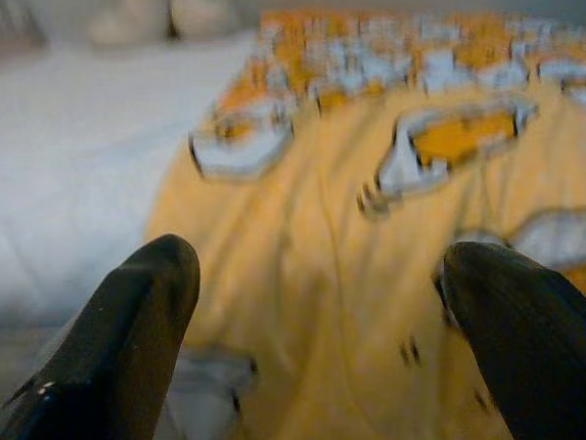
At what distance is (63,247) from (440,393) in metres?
0.396

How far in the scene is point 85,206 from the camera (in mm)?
458

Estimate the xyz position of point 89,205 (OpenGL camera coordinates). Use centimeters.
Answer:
(-22.6, 1.6, -45.9)

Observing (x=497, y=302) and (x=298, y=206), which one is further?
(x=298, y=206)

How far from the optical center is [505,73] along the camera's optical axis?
699 mm

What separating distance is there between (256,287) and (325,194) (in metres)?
0.111

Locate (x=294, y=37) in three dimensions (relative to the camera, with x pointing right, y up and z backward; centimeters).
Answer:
(0.3, 49.9, -113.4)

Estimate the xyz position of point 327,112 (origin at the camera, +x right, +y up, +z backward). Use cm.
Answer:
(4.8, 15.0, -58.1)

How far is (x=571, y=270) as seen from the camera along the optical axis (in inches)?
14.78

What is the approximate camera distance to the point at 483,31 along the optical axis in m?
1.056

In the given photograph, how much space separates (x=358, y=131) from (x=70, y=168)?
372 millimetres

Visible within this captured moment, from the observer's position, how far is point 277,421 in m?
0.414

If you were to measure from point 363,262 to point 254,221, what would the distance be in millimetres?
112

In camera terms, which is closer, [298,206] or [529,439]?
[529,439]

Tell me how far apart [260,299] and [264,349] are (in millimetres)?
48

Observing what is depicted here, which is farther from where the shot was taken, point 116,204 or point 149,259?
point 116,204

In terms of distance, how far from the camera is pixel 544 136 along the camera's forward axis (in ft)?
1.558

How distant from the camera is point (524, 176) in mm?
416

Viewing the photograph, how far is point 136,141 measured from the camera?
0.597 metres

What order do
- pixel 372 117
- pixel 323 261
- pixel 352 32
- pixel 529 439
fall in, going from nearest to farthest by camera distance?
pixel 529 439
pixel 323 261
pixel 372 117
pixel 352 32

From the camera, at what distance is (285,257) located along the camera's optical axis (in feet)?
1.264

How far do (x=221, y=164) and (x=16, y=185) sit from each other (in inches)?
10.09

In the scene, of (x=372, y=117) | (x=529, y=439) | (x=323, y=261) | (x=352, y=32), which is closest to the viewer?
(x=529, y=439)
